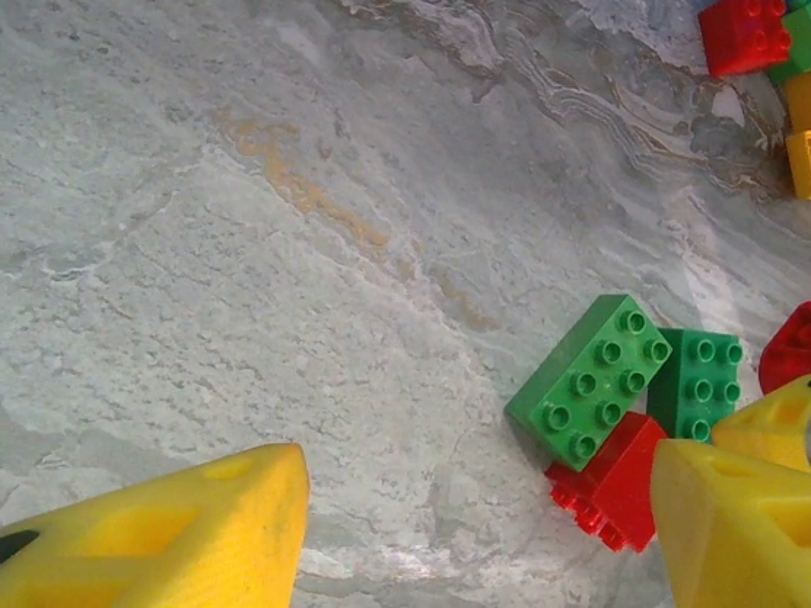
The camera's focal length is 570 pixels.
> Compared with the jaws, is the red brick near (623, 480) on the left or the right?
Going by the photo, right.
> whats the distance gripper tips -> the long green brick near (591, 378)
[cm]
About 12.7cm.
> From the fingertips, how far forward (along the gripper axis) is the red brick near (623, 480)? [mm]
Around 81mm forward.
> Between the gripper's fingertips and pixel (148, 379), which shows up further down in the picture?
The gripper's fingertips are further down in the picture.
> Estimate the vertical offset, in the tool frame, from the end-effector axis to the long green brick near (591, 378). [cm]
Move 5.9cm down.
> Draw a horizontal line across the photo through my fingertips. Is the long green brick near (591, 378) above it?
Yes.
